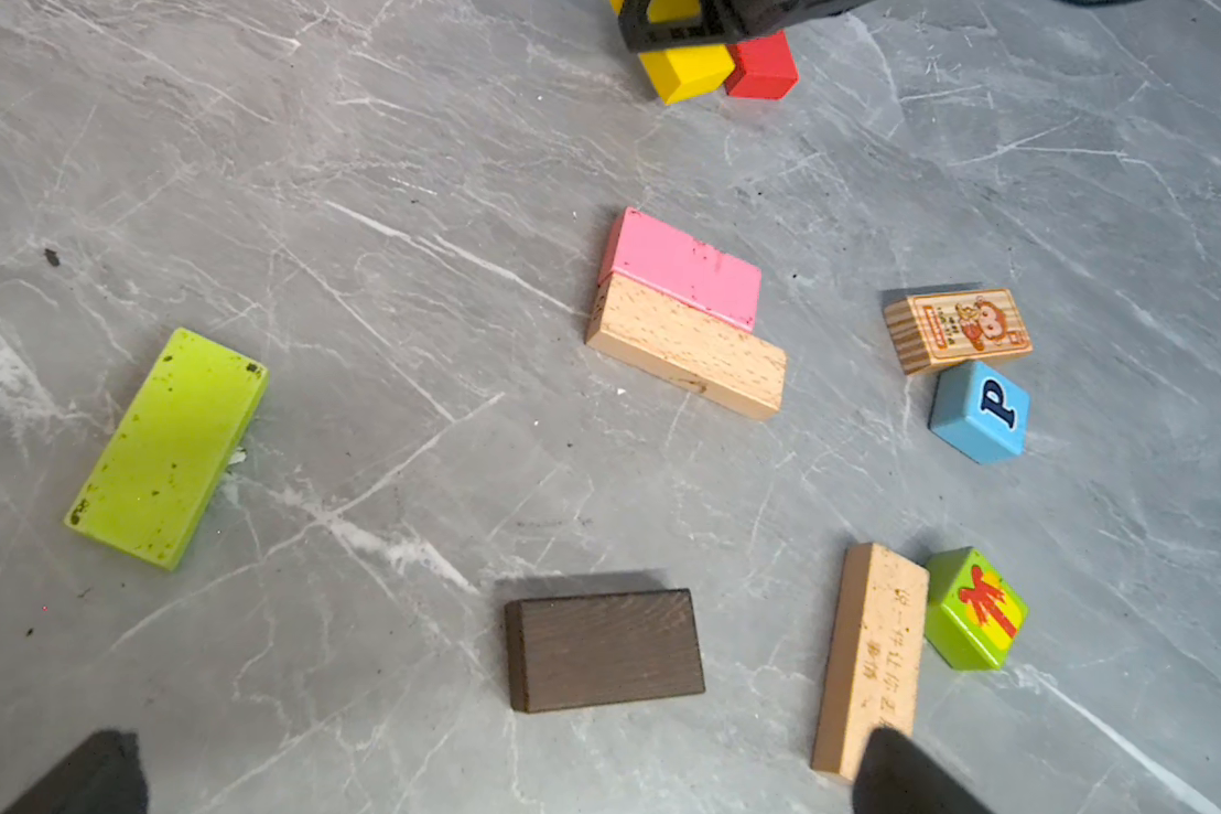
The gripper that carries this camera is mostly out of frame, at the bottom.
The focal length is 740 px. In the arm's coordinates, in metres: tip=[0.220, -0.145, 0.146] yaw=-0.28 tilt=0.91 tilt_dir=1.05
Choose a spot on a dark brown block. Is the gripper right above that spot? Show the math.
Dark brown block: pixel (595, 649)
Going straight down, the gripper lands at: (356, 733)
Offset right in the image: about 0.069 m
Offset up in the image: about 0.021 m
Image right, in the arm's axes = (cos(yaw), sin(yaw)) = (cos(-0.28), sin(-0.28)) = (0.961, -0.276)
Image up, in the arm's axes = (-sin(yaw), cos(yaw)) = (0.276, 0.961)
Move = offset right * image right + offset up * image up = 0.069 * (0.961, -0.276) + 0.021 * (0.276, 0.961) = (0.072, 0.001) m
Target = tip + move = (0.220, -0.145) + (0.072, 0.001) = (0.292, -0.144) m
Distance to move = sqrt(0.072^2 + 0.001^2) = 0.072 m
Lined up (within 0.02 m)? 0.072 >= 0.02, so no
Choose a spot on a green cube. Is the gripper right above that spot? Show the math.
Green cube: pixel (147, 492)
Going straight down, the gripper lands at: (356, 733)
Offset right in the image: about -0.064 m
Offset up in the image: about 0.059 m
Image right, in the arm's axes = (cos(yaw), sin(yaw)) = (cos(-0.28), sin(-0.28)) = (0.961, -0.276)
Image up, in the arm's axes = (-sin(yaw), cos(yaw)) = (0.276, 0.961)
Move = offset right * image right + offset up * image up = -0.064 * (0.961, -0.276) + 0.059 * (0.276, 0.961) = (-0.045, 0.074) m
Target = tip + move = (0.220, -0.145) + (-0.045, 0.074) = (0.175, -0.071) m
Distance to move = sqrt((-0.045)^2 + 0.074^2) = 0.087 m
Lined up (within 0.02 m)? 0.087 >= 0.02, so no
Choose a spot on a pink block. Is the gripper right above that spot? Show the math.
Pink block: pixel (654, 254)
Going straight down, the gripper lands at: (356, 733)
Offset right in the image: about 0.100 m
Offset up in the image: about 0.154 m
Image right, in the arm's axes = (cos(yaw), sin(yaw)) = (cos(-0.28), sin(-0.28)) = (0.961, -0.276)
Image up, in the arm's axes = (-sin(yaw), cos(yaw)) = (0.276, 0.961)
Move = offset right * image right + offset up * image up = 0.100 * (0.961, -0.276) + 0.154 * (0.276, 0.961) = (0.139, 0.120) m
Target = tip + move = (0.220, -0.145) + (0.139, 0.120) = (0.359, -0.025) m
Distance to move = sqrt(0.139^2 + 0.120^2) = 0.184 m
Lined up (within 0.02 m)? 0.184 >= 0.02, so no
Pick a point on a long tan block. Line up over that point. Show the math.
Long tan block: pixel (647, 327)
Going straight down, the gripper lands at: (356, 733)
Offset right in the image: about 0.095 m
Offset up in the image: about 0.125 m
Image right, in the arm's axes = (cos(yaw), sin(yaw)) = (cos(-0.28), sin(-0.28)) = (0.961, -0.276)
Image up, in the arm's axes = (-sin(yaw), cos(yaw)) = (0.276, 0.961)
Move = offset right * image right + offset up * image up = 0.095 * (0.961, -0.276) + 0.125 * (0.276, 0.961) = (0.126, 0.094) m
Target = tip + move = (0.220, -0.145) + (0.126, 0.094) = (0.346, -0.051) m
Distance to move = sqrt(0.126^2 + 0.094^2) = 0.157 m
Lined up before moving (within 0.02 m)? 0.157 >= 0.02, so no
